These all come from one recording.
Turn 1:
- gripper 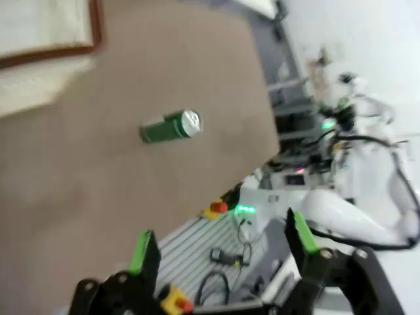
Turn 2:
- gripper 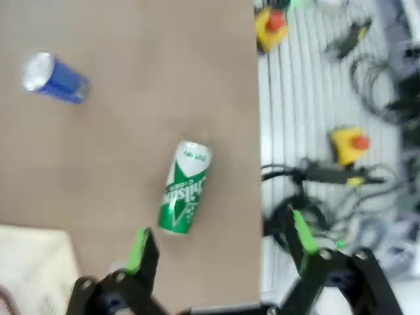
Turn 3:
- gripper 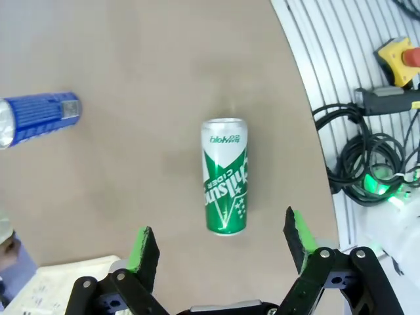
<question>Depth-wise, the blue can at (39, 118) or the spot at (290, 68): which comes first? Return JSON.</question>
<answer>{"result": "blue can at (39, 118)"}</answer>
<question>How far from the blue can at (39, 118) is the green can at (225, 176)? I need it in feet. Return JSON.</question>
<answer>{"result_ft": 0.7}</answer>
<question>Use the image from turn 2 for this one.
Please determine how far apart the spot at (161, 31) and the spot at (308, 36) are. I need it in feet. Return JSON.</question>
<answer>{"result_ft": 1.3}</answer>
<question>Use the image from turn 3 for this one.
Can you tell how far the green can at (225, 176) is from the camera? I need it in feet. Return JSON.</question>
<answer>{"result_ft": 0.8}</answer>
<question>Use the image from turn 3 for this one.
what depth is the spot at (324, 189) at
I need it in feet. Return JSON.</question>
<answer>{"result_ft": 1.0}</answer>
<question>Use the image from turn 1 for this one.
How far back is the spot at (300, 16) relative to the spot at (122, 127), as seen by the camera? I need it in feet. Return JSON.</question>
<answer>{"result_ft": 9.6}</answer>
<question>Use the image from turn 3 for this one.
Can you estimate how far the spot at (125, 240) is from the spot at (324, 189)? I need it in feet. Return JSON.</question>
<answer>{"result_ft": 1.0}</answer>
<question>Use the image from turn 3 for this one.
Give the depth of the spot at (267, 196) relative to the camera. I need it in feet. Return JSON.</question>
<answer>{"result_ft": 1.0}</answer>
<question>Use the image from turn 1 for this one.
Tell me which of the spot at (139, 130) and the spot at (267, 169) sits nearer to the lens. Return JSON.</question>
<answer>{"result": "spot at (139, 130)"}</answer>
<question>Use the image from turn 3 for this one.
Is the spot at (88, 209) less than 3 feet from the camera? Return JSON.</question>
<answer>{"result": true}</answer>
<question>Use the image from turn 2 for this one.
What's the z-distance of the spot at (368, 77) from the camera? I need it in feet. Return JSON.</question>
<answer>{"result_ft": 1.8}</answer>
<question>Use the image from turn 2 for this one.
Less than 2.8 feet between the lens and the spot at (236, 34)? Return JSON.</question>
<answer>{"result": true}</answer>
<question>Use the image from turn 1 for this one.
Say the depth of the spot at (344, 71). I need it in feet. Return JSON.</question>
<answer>{"result_ft": 11.0}</answer>
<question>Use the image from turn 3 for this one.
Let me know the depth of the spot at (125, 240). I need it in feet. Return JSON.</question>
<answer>{"result_ft": 1.1}</answer>
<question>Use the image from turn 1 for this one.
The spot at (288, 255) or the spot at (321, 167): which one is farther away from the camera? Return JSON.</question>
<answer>{"result": "spot at (288, 255)"}</answer>
